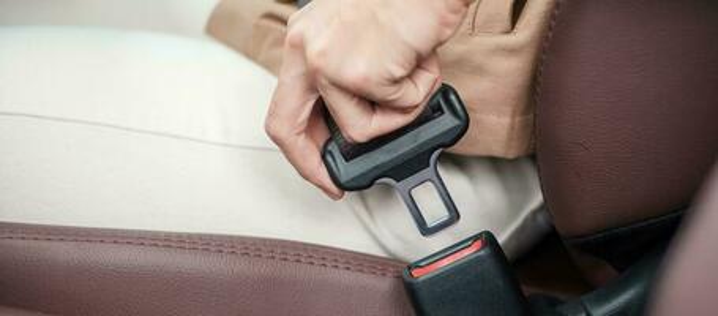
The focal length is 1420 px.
how far apart the black buckle located at column 403, row 157 and the red release button located at column 447, row 259
Give it in millimetres. A rough figure will do. Just the number.
Answer:
50
Estimate the distance between the camera and the red release button located at column 447, row 259. Give it in millimetres. A rough figure will do. Just the number.
Answer:
621
For this image, is the camera closer to pixel column 598, row 141 or not, when compared with pixel column 111, row 46?
Answer:
yes
Need depth of the black buckle located at column 403, row 157 from the camera. Give it in millimetres. A rough figure will do. Just the number.
Answer:
631
Is distance camera to pixel column 98, row 199 smaller than 300 millimetres?
Answer:
no
Along the viewing direction, how far away is pixel column 557, row 127 (millimetres)? A rough figure will do. Just the number.
Answer:
615
